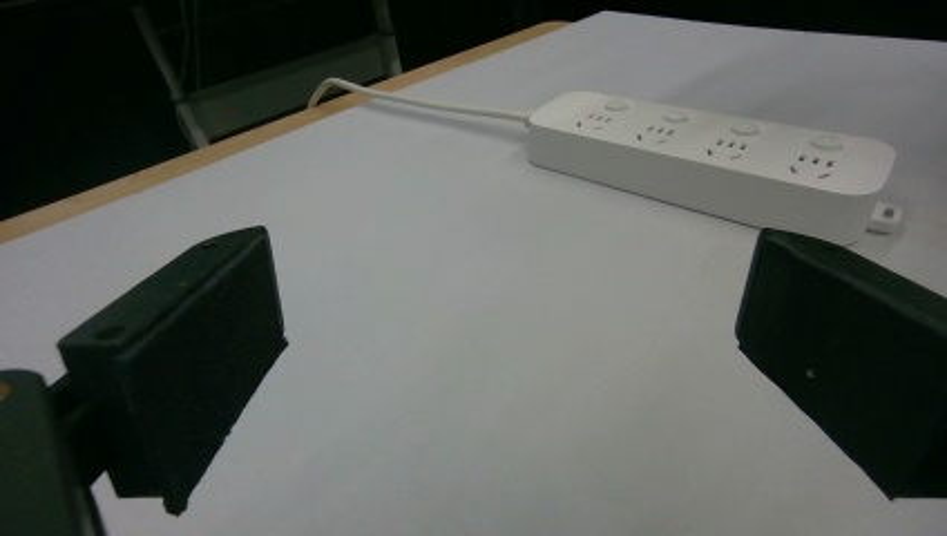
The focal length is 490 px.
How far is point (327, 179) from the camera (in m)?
0.369
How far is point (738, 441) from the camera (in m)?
0.172
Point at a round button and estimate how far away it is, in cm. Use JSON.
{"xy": [827, 141], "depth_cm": 26.6}
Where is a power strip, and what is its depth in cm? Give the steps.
Pixel: (764, 173)
Edge pixels: (531, 137), (877, 195)
Apparent size = sqrt((877 - 531)^2 + (195 - 137)^2) = 351 px
Actual size: about 19.3 cm
Distance from the camera = focal length * actual size / apparent size = 490 * 19.3 / 351 = 26.9 cm
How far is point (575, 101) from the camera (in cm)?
35.2
